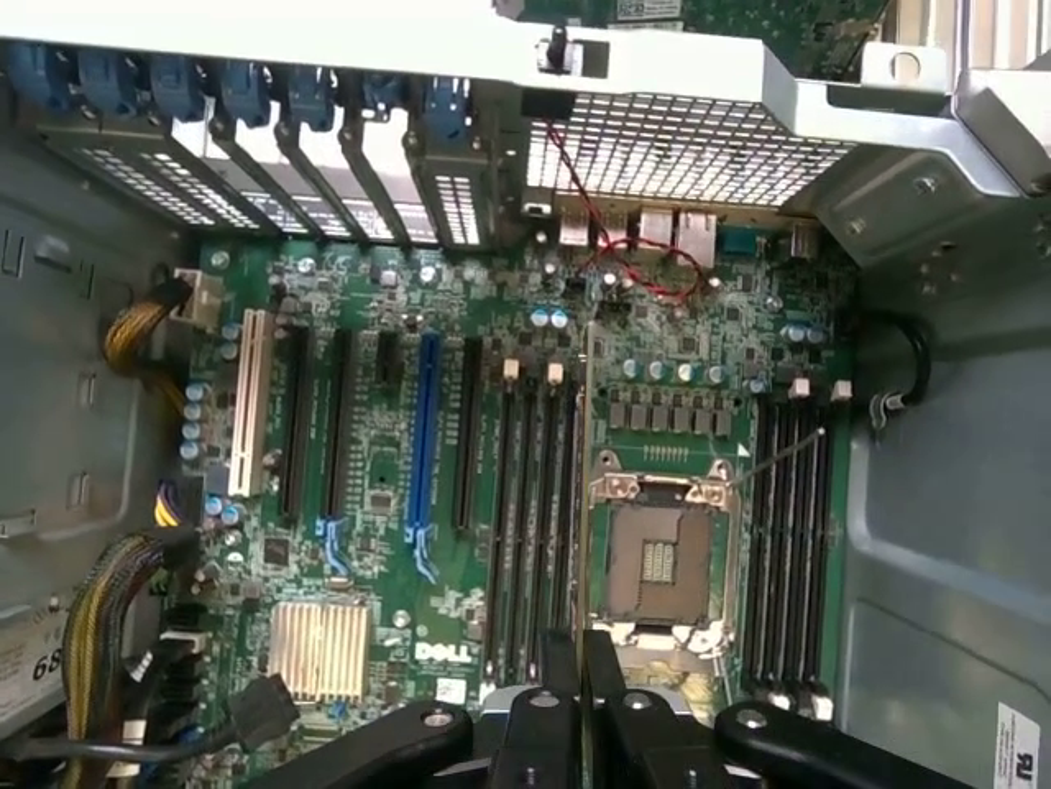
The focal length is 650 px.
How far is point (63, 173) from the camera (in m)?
0.225
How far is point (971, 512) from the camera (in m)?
0.234
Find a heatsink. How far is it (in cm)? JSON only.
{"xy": [321, 645], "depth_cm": 30.0}
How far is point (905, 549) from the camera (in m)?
0.274
